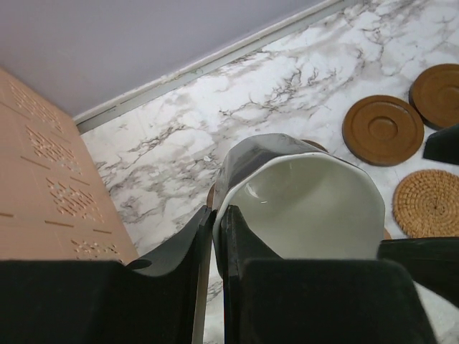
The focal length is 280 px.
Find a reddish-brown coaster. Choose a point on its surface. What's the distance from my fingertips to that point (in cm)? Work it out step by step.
Where the fingertips would meet: pixel (218, 210), depth ≈ 14.9 cm
Reddish-brown coaster: pixel (383, 128), depth ≈ 40.6 cm
Forward = object depth - fingertip depth = 40.6 - 14.9 = 25.7 cm
Right of the fingertips ≈ 22.7 cm
Down from the fingertips ≈ -8.7 cm
Total distance = √(forward² + right² + down²) = √(25.7² + 22.7² + (-8.7)²) = 35.4 cm
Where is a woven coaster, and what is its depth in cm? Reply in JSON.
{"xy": [426, 196], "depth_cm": 37.2}
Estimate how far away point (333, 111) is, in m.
0.431
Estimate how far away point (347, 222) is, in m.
0.146
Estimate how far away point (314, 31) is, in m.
0.479
